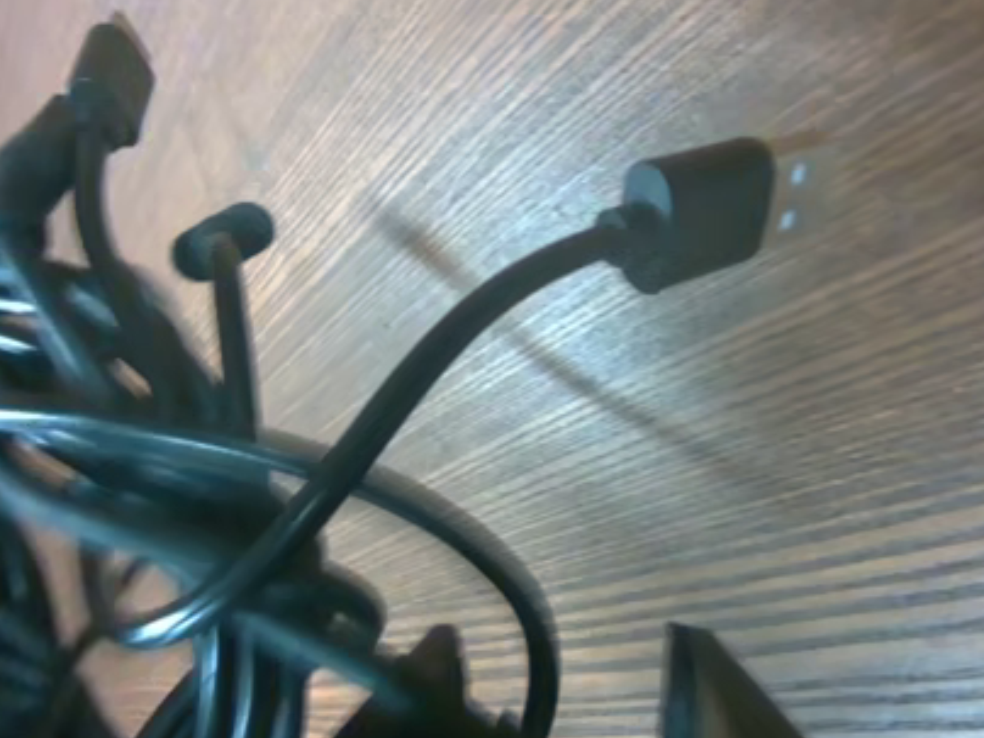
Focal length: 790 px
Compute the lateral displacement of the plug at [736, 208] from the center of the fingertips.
2.9 cm to the right

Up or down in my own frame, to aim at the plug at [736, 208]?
up

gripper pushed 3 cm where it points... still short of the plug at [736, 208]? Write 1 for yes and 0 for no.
1

